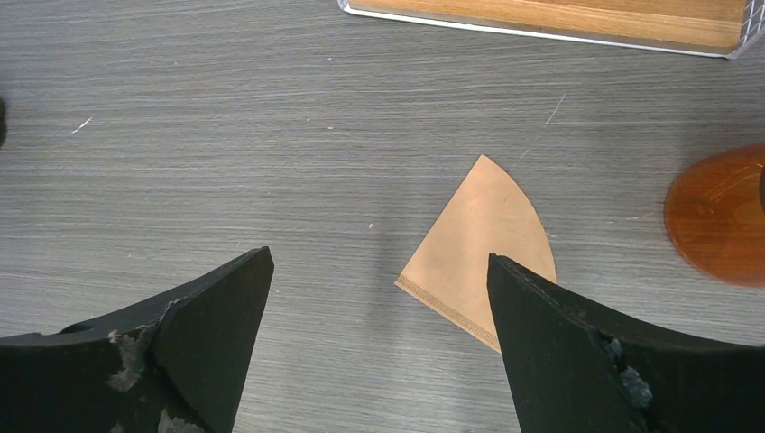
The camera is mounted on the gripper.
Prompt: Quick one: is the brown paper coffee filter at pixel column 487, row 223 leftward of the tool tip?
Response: No

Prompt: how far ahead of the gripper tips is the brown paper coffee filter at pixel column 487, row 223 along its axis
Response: 3.9 in

